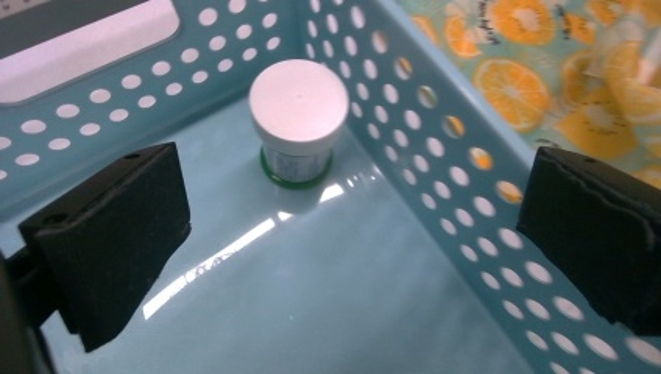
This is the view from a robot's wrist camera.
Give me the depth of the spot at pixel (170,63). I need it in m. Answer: 0.159 meters.
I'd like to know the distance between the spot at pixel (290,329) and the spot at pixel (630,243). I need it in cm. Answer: Just about 13.4 centimeters.
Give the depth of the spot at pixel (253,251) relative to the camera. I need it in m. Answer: The camera is 0.168 meters from the spot at pixel (253,251).
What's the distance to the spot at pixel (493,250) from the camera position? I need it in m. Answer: Approximately 0.137 meters.
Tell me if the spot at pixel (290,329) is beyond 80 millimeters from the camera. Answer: Yes
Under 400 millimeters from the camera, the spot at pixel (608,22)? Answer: Yes
